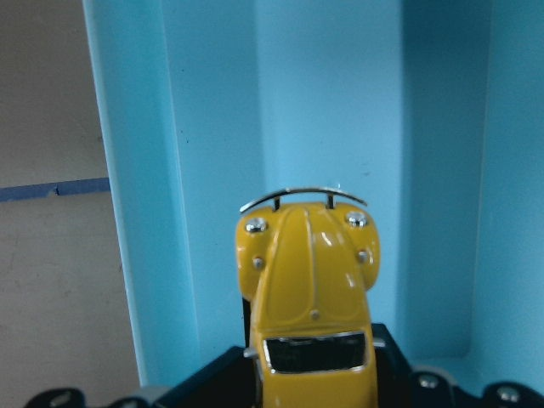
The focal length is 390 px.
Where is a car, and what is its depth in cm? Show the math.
Location: (308, 255)
Endpoints: (244, 297), (365, 297)
Apparent size = 365 - 244 = 121 px
Actual size ≈ 3.9 cm
Depth = focal length · actual size / apparent size = 390 · 3.9 / 121 = 12.6 cm
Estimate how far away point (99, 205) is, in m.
0.283
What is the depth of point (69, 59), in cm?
25.9
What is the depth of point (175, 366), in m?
0.260
